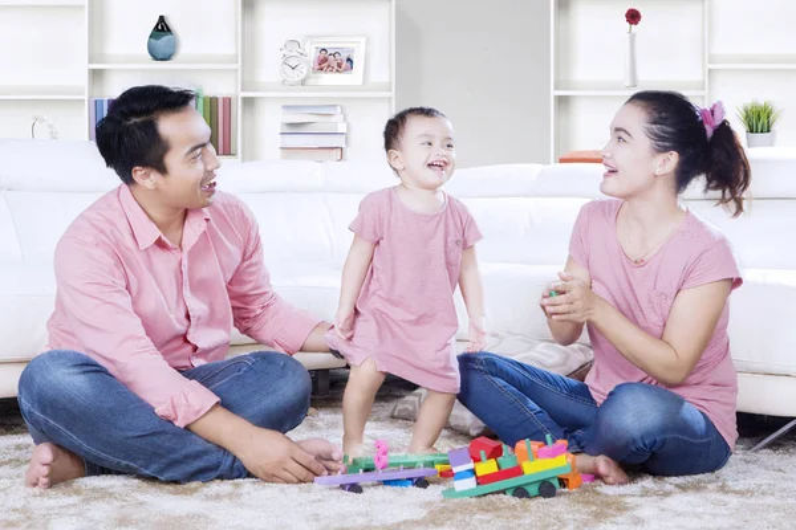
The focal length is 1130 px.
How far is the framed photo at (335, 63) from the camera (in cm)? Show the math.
Opposite edges: (306, 50), (365, 50)
Real span ≈ 27.5 cm
Span in the image = 365 - 306 = 59 px
Depth = focal length × real span / span in the image = 1130 × 27.5 / 59 = 526.7 cm
